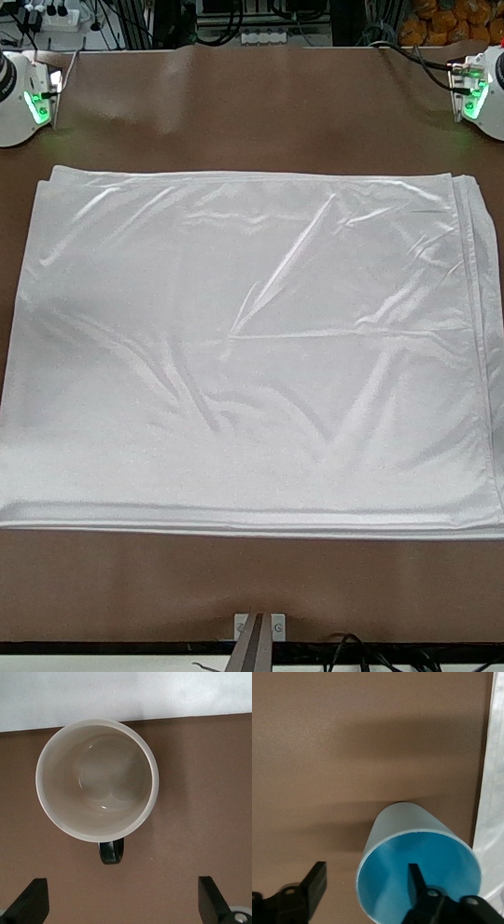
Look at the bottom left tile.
Which direction along each gripper axis, and how far, to get the fingertips on the white mug at (97, 778)?

3.5 cm to the left, 5.6 cm up and 12.3 cm forward.

Forward gap along the approach axis between gripper tips and the cloth at (126, 674)?

I'd say 12.2 cm.

